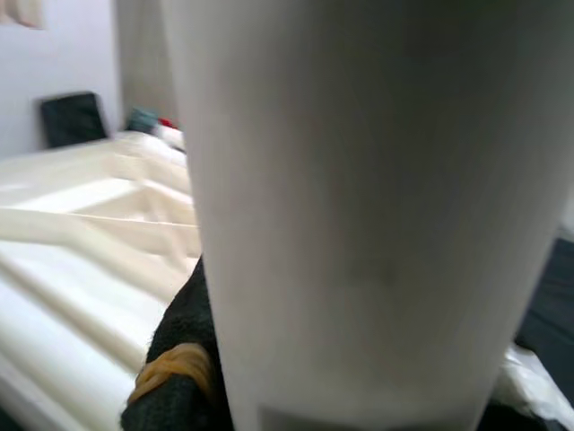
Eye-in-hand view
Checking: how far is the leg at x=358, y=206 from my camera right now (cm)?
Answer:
approximately 5.2 centimeters
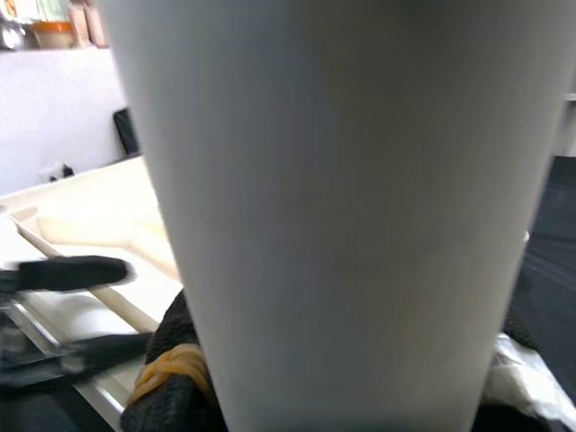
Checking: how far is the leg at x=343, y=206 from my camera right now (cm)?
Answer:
approximately 4.9 centimeters
